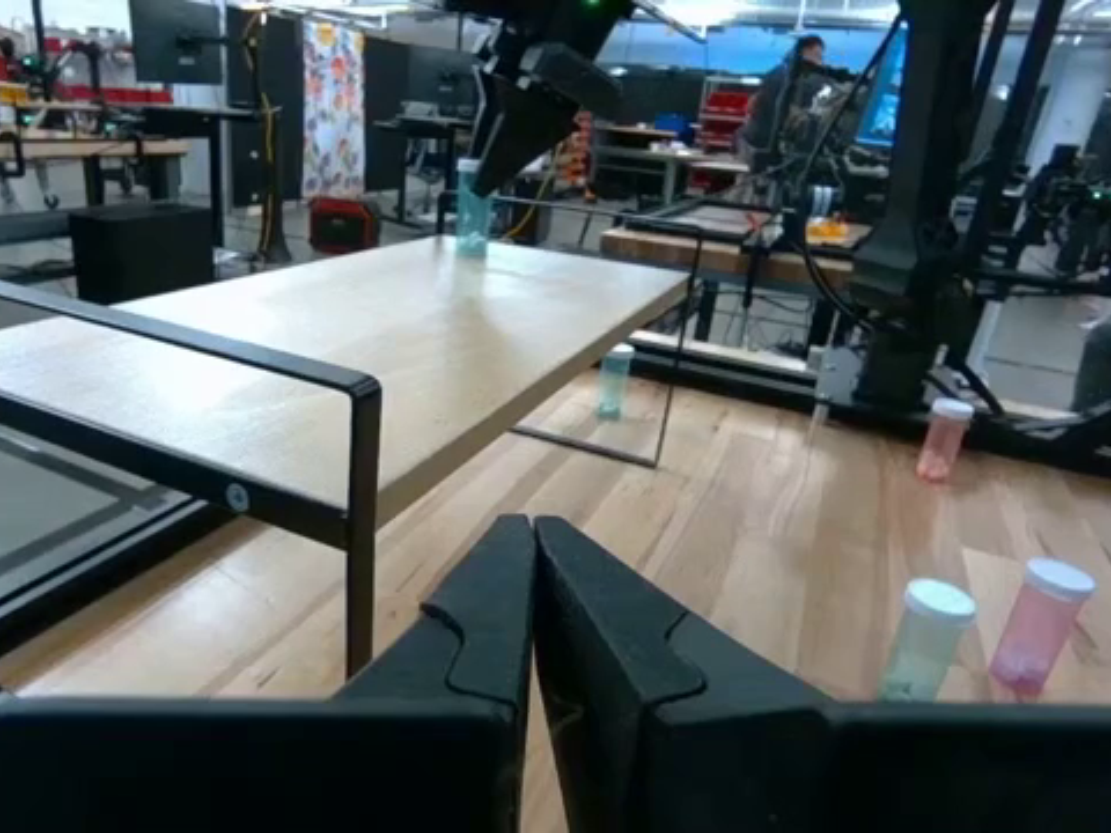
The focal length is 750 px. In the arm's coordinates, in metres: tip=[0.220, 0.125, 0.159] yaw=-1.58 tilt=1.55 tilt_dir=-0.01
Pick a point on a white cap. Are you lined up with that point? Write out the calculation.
White cap: pixel (1054, 577)
Going straight down, the gripper lands: below the picture
Offset right in the picture ≈ 0.259 m
Offset up in the picture ≈ 0.194 m
Picture right, in the arm's axes = (cos(yaw), sin(yaw)) = (cos(-1.58), sin(-1.58)) = (-0.009, -1.000)
Picture up, in the arm's axes = (-sin(yaw), cos(yaw)) = (1.000, -0.009)
Move = offset right · picture right + offset up · picture up = 0.259 · (-0.009, -1.000) + 0.194 · (1.000, -0.009) = (0.192, -0.261) m
Goal = tip + move = (0.220, 0.125) + (0.192, -0.261) = (0.412, -0.136) m
Distance to move = √(0.192² + (-0.261)²) = 0.324 m
Lined up (within 0.02 m)? 0.324 ≥ 0.02, so no
